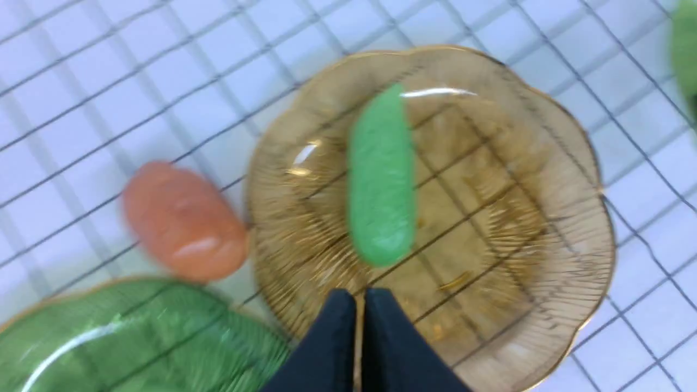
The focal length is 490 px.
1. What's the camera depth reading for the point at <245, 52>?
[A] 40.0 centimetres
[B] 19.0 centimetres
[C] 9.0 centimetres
[A] 40.0 centimetres
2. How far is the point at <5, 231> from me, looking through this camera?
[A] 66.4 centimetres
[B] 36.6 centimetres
[B] 36.6 centimetres
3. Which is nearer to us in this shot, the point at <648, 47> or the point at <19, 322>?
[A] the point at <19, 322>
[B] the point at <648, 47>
[A] the point at <19, 322>
